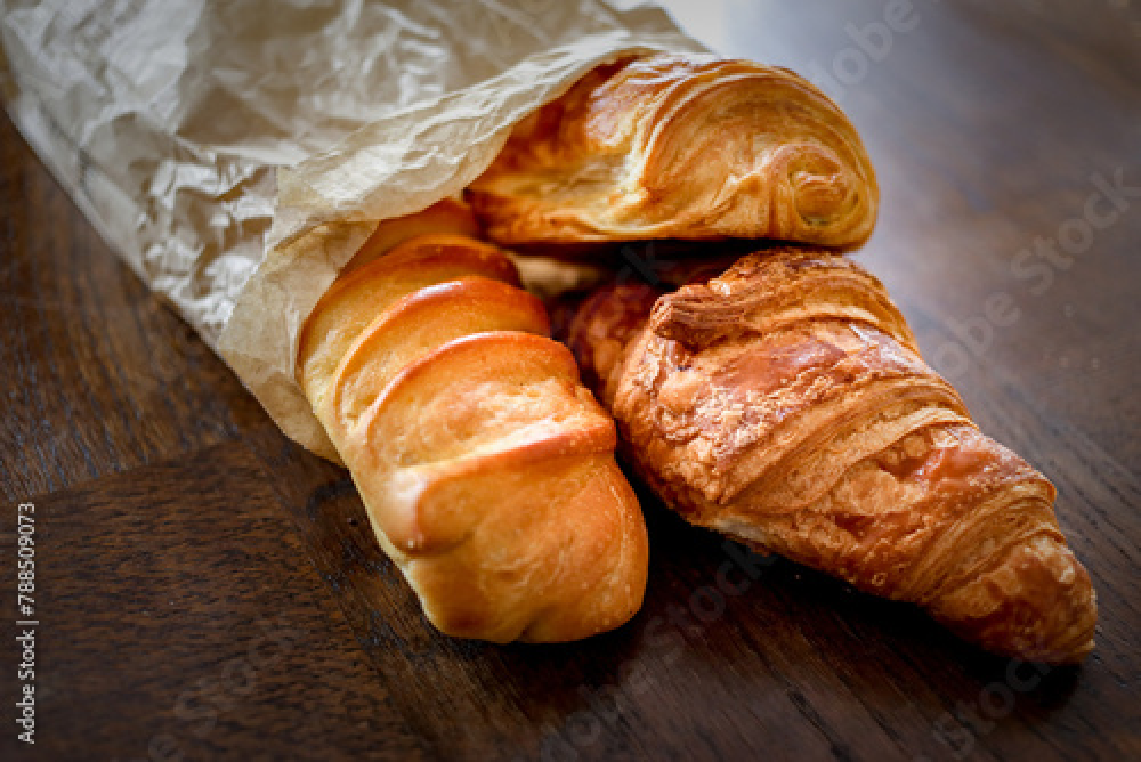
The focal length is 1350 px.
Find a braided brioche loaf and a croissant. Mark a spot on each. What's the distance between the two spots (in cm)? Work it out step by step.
Braided brioche loaf: pixel (475, 443), depth ~ 28.0 cm
Croissant: pixel (834, 446), depth ~ 28.4 cm
Offset in the image plane ~ 7.5 cm
Depth offset = 28.4 - 28.0 = 0.4 cm
Straight-line distance = sqrt(offset in the image plane**2 + depth offset**2) = sqrt(7.5**2 + 0.4**2) = 7.5 cm
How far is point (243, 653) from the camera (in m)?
0.281
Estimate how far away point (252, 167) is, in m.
0.337
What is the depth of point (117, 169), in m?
0.360
